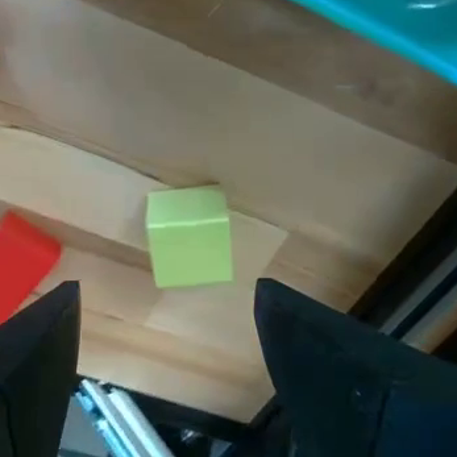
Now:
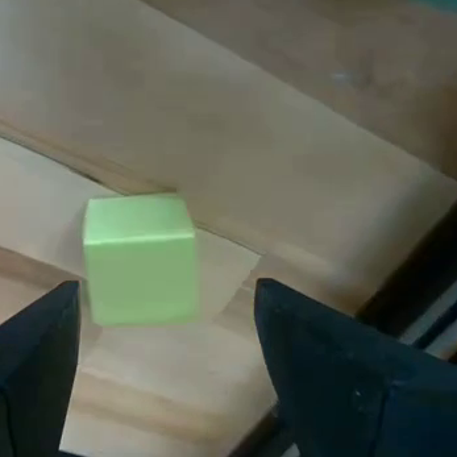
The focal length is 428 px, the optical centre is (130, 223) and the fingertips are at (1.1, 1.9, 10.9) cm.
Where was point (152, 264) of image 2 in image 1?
[196, 240]
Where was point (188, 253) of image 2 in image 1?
[225, 233]
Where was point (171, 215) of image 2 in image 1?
[212, 203]
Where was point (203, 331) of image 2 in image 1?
[242, 294]
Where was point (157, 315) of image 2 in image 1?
[201, 278]
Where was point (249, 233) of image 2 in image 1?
[278, 215]
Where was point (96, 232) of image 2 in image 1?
[155, 218]
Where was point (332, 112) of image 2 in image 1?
[342, 116]
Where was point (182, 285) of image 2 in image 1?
[219, 255]
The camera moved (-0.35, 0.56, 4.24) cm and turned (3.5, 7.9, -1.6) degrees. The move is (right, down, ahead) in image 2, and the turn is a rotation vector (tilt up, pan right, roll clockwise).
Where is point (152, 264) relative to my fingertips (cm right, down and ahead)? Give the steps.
In image 1: (196, 240)
Lens distortion: small
With the camera's turn undone = (196, 240) rotated by (-3.5, -7.9, 1.6) degrees = (136, 267)
Parallax in x = 136 - 152 = -16 px
Pixels from centre = 136 - 130 = 6 px
Depth = (focal length × move right - pixels from centre × move ahead) / parallax = (428 × (-0.35) - 6 × 4.24) / (-16) = (-149.8 - 25.44) / (-16) = -175.24 / (-16) = 11.0 cm
Right of the camera = (x - centre x) × depth / focal length = (152 - 130) × 11.0 / 428 = 0.6 cm
Down from the camera = (y - centre y) × depth / focal length = (264 - 223) × 11.0 / 428 = 1.1 cm
From the fingertips = (right, down, depth) - fingertips = (0.6, 1.1, 11.0) - (1.1, 1.9, 10.9) = (-0.5, -0.8, 0.1) cm
Between the fingers? yes
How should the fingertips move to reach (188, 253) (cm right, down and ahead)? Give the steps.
In image 1: (225, 233)
Lens distortion: small
With the camera's turn undone = (225, 233) rotated by (-3.5, -7.9, 1.6) degrees = (164, 261)
Parallax in x = 164 - 188 = -24 px
Pixels from centre = 164 - 130 = 34 px
Depth = (focal length × move right - pixels from centre × move ahead) / parallax = (428 × (-0.35) - 34 × 4.24) / (-24) = (-149.8 - 144.16) / (-24) = -293.96 / (-24) = 12.2 cm
Right of the camera = (x - centre x) × depth / focal length = (188 - 130) × 12.2 / 428 = 1.7 cm
Down from the camera = (y - centre y) × depth / focal length = (253 - 223) × 12.2 / 428 = 0.9 cm
From the fingertips = (right, down, depth) - fingertips = (1.7, 0.9, 12.2) - (1.1, 1.9, 10.9) = (0.6, -1.0, 1.3) cm
Between the fingers? no
